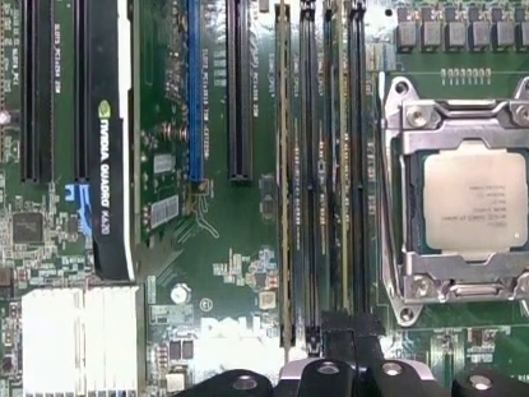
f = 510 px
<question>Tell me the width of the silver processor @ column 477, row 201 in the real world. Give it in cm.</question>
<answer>4.4</answer>
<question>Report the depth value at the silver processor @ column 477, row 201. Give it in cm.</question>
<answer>20.6</answer>
